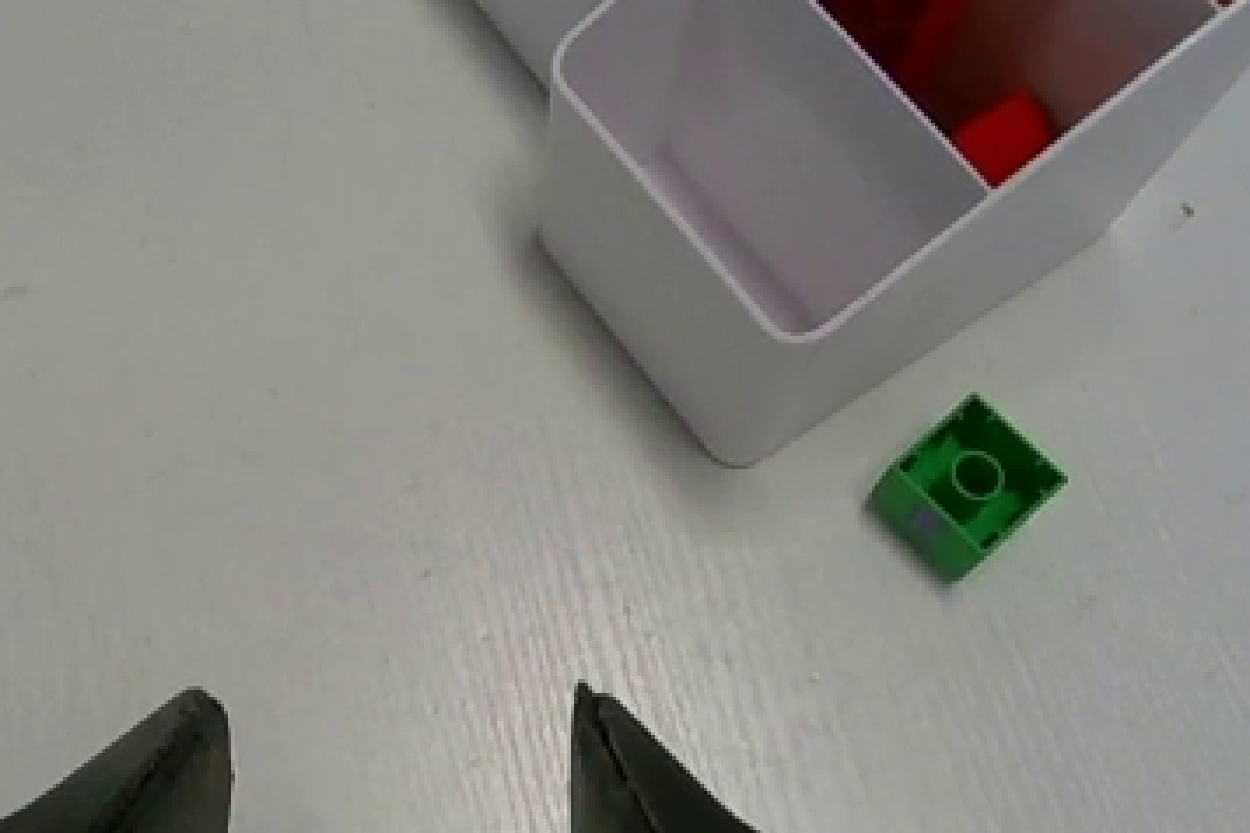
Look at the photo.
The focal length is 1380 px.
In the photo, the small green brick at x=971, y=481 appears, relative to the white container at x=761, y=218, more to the right.
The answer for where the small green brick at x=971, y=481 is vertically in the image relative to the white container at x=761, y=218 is down.
